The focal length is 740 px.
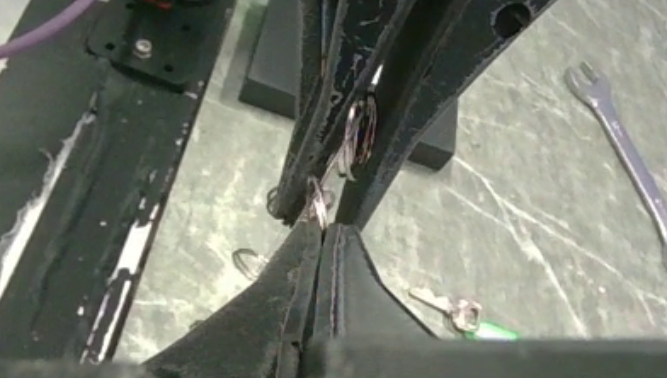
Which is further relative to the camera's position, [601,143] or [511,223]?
[601,143]

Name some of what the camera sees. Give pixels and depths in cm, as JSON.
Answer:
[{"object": "key", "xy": [460, 314], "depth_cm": 49.3}]

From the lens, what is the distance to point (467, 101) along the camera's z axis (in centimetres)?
59.8

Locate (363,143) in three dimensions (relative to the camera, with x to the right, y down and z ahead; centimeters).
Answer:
(0.8, -1.1, 18.4)

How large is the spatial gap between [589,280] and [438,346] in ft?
1.81

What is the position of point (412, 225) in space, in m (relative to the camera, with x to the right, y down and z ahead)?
(0.056, 0.025, 0.517)

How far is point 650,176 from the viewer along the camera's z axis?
633mm

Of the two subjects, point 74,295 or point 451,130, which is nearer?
point 74,295

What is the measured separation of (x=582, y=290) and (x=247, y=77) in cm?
28.9

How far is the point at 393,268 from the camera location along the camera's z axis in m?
0.49

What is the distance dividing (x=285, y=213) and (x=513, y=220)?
0.38 m

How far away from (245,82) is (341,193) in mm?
327

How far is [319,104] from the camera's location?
0.18 m

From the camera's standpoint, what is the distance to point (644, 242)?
1.939 feet

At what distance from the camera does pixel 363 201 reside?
7.52 inches

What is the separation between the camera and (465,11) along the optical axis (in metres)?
0.16

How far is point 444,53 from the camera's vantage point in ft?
0.55

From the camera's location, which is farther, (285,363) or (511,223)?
(511,223)
